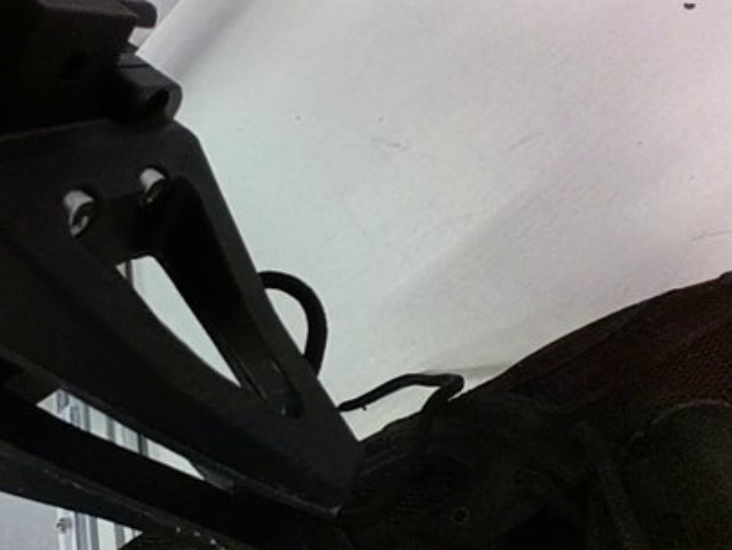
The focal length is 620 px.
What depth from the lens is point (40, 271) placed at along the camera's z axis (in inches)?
2.99

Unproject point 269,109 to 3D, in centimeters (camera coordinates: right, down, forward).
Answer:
(-5.8, -10.2, 37.0)

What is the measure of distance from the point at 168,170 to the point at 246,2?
0.382 m

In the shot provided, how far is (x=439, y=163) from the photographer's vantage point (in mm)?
270

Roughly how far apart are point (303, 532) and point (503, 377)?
0.077 metres

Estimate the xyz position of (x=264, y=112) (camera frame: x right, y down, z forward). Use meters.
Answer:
(-0.061, -0.101, 0.372)

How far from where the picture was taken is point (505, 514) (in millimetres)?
121

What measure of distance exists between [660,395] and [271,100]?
309 millimetres

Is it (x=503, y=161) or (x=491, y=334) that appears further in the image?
(x=503, y=161)

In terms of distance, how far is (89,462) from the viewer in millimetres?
90

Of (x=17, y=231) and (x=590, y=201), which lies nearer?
(x=17, y=231)

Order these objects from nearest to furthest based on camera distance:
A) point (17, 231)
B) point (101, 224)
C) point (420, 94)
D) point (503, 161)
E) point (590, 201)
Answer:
point (17, 231) → point (101, 224) → point (590, 201) → point (503, 161) → point (420, 94)

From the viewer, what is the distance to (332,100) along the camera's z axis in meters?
0.332

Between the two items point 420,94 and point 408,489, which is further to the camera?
point 420,94

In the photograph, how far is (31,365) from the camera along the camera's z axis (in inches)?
3.12

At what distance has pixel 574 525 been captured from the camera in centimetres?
11.3

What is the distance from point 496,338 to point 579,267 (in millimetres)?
40

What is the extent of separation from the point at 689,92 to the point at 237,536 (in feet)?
0.682

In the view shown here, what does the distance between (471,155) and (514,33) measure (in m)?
0.064

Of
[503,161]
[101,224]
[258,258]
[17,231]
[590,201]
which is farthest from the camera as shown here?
[258,258]

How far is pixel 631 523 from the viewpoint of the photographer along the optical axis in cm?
10.4

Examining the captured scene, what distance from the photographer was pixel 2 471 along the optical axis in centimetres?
9.3

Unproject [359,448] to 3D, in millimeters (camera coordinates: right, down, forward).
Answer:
(-1, 33, 115)
